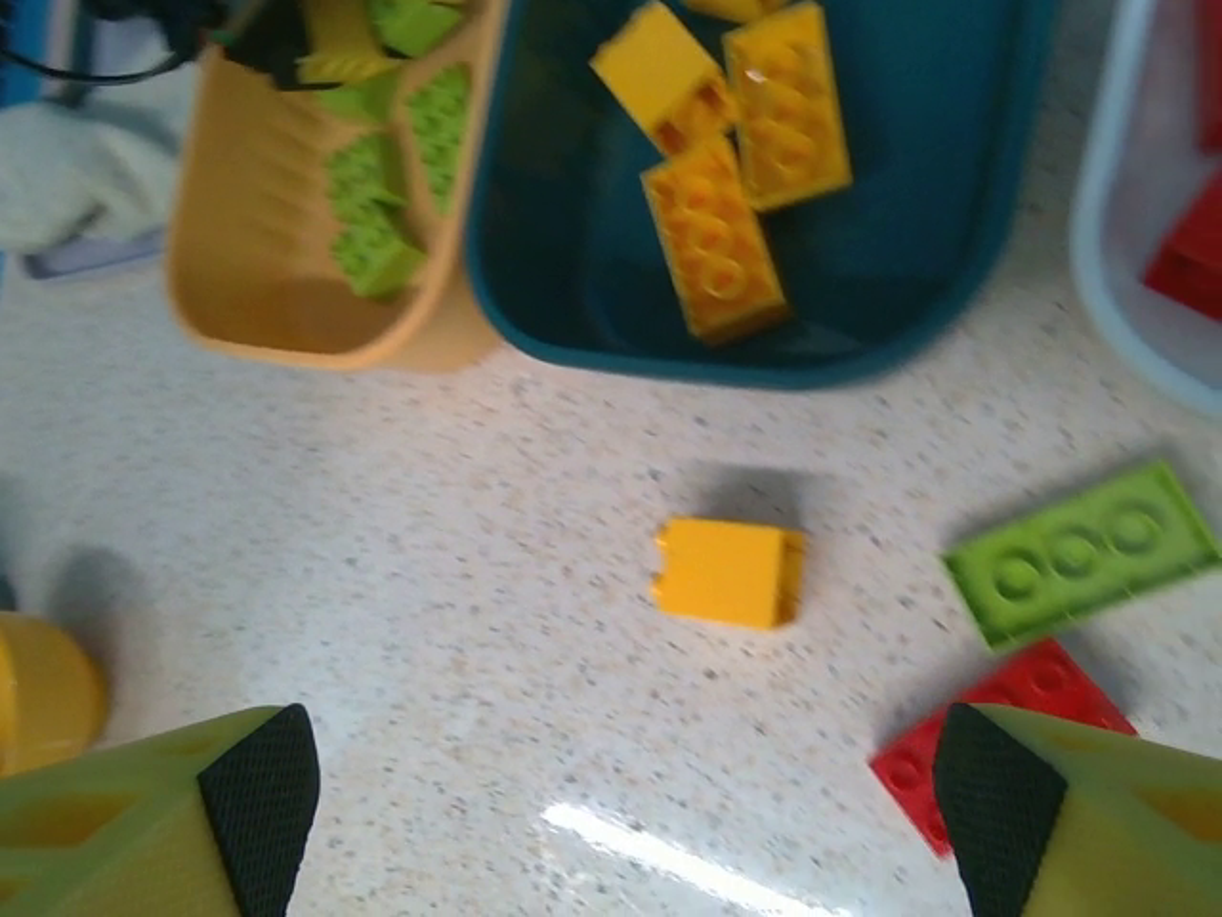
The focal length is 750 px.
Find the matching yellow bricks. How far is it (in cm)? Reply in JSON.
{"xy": [716, 237], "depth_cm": 25.1}
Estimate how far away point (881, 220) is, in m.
0.250
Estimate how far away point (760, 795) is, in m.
0.250
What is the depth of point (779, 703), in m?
0.251
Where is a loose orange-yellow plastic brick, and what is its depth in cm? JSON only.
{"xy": [726, 570], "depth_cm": 23.2}
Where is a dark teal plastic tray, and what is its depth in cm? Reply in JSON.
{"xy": [917, 213], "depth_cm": 24.5}
